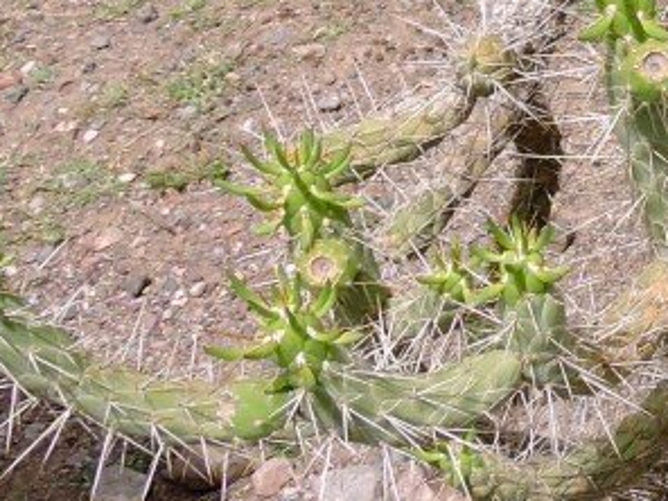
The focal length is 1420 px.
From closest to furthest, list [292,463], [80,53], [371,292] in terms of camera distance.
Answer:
1. [371,292]
2. [292,463]
3. [80,53]

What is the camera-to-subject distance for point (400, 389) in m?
1.33

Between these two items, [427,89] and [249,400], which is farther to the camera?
[427,89]

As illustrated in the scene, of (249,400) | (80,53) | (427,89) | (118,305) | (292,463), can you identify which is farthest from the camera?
(80,53)

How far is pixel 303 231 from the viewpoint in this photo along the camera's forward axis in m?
1.34

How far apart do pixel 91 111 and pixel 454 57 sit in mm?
2070

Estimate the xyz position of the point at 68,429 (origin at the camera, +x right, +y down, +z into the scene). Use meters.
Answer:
(-0.58, 0.39, 3.19)

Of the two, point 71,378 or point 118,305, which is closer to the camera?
point 71,378

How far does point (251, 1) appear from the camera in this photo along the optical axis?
3934 mm

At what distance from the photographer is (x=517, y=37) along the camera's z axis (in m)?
1.84

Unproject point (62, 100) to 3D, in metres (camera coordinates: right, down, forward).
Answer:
(-0.72, -0.40, 3.85)

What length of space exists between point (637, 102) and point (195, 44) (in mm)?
2698

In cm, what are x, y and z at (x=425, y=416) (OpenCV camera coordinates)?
(9, 16, 134)

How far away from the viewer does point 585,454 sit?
5.30 feet

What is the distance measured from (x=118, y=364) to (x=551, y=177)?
0.99 m

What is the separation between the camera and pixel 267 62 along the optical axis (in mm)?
3734

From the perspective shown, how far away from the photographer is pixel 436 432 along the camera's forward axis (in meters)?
1.38

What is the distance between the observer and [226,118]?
11.9ft

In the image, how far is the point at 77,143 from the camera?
3725 millimetres

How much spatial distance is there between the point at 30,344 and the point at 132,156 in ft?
7.55

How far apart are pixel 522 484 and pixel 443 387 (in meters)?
0.27

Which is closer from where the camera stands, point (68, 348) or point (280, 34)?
point (68, 348)

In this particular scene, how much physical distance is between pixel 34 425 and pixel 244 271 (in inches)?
22.2
